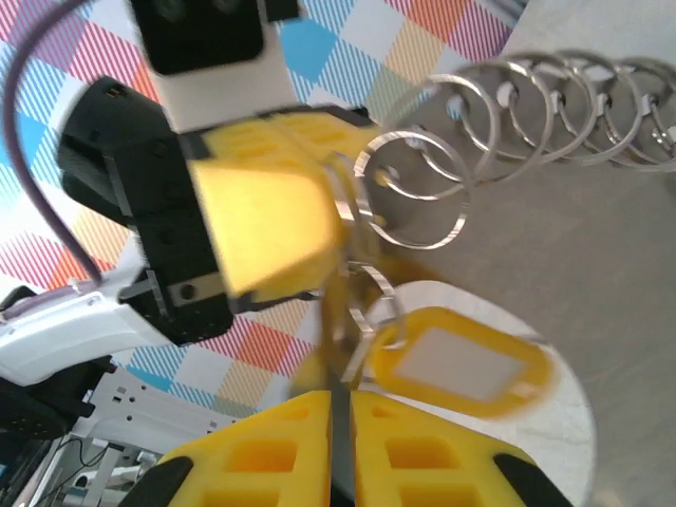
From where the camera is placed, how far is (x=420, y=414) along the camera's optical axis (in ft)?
0.250

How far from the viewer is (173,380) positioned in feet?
2.587

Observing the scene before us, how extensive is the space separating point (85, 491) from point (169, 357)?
1.128 feet

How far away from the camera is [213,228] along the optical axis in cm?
9.7

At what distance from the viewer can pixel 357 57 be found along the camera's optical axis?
0.712 m

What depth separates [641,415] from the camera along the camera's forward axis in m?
0.272

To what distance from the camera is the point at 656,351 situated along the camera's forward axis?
0.918 ft

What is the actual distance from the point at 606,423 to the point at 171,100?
13.26 inches

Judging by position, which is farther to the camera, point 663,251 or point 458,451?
point 663,251

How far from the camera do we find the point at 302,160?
3.61 inches

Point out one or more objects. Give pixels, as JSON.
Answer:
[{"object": "key", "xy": [459, 359]}]

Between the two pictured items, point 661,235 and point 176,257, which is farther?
point 661,235

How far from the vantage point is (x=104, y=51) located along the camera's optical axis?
64.2 centimetres

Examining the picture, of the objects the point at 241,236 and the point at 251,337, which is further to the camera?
the point at 251,337

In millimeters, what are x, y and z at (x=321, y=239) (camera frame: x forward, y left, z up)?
(84, 2, 3)

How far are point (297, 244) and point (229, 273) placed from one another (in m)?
0.021

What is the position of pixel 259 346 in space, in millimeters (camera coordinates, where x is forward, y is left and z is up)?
(809, 144, -179)

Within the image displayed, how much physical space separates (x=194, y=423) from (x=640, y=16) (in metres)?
0.653
